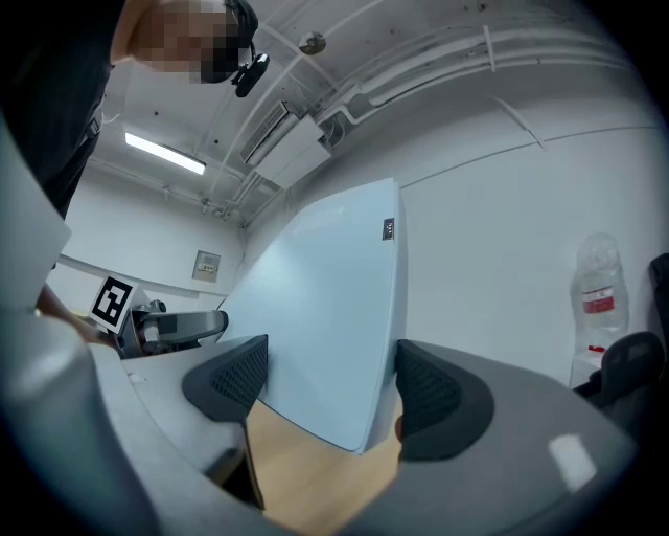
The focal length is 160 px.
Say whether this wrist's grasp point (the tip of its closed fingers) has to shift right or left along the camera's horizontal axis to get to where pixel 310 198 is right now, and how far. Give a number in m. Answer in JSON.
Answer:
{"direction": "left", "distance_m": 0.262}

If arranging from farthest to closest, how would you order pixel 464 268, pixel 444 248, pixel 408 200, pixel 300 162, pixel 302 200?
1. pixel 302 200
2. pixel 300 162
3. pixel 408 200
4. pixel 444 248
5. pixel 464 268

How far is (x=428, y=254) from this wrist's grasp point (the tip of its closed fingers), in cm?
97.7

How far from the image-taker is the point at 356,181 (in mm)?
1437

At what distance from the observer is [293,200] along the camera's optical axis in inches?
85.98

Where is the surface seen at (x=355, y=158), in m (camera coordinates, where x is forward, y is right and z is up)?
(1.542, 0.257, 1.136)

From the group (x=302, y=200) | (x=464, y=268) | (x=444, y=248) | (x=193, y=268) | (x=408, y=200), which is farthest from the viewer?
(x=193, y=268)

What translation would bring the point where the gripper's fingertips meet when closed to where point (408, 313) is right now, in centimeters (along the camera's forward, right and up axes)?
(76.5, 46.1, -25.3)

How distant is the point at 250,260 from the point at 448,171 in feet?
9.827

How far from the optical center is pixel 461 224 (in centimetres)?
77.4

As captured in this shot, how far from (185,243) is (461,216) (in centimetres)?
370.4

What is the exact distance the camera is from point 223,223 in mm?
2823

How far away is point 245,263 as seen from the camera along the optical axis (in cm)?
282.8

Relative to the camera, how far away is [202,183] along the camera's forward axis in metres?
2.022

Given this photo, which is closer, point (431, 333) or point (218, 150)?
point (431, 333)

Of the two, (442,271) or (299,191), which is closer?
(442,271)

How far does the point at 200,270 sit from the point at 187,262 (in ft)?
0.888

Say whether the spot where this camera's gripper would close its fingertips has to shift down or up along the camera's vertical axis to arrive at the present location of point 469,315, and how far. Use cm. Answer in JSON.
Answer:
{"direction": "down", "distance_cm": 22.4}

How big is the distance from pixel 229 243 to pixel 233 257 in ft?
0.964

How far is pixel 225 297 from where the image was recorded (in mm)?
2624

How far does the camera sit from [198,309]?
2.227 metres

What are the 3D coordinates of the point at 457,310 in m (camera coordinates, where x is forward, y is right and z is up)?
(0.700, 0.669, -0.257)

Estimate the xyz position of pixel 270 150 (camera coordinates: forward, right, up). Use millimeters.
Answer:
(1451, -678, 1225)

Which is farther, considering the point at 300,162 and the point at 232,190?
the point at 232,190

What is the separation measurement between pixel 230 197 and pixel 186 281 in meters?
1.676

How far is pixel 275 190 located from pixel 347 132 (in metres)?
1.400

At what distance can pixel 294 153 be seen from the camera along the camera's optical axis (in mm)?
1465
